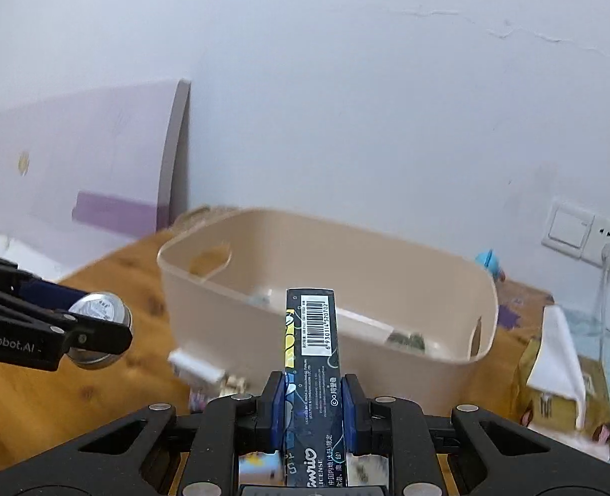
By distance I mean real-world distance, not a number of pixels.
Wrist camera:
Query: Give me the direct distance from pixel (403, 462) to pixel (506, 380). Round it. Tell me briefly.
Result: Around 16 inches.
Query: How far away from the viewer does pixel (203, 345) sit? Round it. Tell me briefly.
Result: Roughly 12 inches.
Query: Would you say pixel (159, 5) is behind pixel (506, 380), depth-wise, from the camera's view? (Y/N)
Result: Y
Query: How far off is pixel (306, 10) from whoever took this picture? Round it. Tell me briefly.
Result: That's 25 inches.
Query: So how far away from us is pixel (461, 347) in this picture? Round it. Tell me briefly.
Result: Approximately 14 inches.
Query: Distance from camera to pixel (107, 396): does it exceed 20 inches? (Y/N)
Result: N
